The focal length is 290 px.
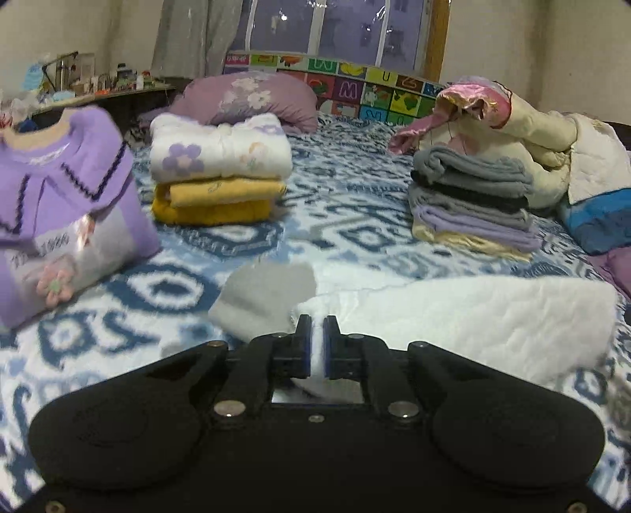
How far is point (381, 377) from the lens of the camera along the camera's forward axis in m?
0.075

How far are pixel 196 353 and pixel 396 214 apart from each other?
1.701 ft

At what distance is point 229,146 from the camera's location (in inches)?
14.15

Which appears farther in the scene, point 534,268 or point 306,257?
point 534,268

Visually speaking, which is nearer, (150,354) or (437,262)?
(150,354)

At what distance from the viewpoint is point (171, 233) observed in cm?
37.6

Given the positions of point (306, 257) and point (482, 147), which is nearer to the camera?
point (306, 257)

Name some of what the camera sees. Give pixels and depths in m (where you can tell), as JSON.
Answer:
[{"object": "purple sweater", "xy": [67, 205], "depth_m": 0.227}, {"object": "blue patterned bed", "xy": [336, 220], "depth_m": 0.484}, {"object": "white quilted garment", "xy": [473, 315]}]

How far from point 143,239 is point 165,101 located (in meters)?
1.554

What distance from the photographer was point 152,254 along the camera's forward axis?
321 mm

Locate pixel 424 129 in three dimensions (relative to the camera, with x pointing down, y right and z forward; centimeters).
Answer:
(-47.3, 40.7, 98.7)

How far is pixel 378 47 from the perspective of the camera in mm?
1344

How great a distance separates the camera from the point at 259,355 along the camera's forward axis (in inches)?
3.52

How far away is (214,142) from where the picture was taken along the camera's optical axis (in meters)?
0.353

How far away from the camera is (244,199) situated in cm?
39.8

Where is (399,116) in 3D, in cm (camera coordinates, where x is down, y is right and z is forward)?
(-81.8, 48.9, 156.0)

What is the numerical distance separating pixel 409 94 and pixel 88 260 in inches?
67.74

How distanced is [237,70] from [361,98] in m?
0.741
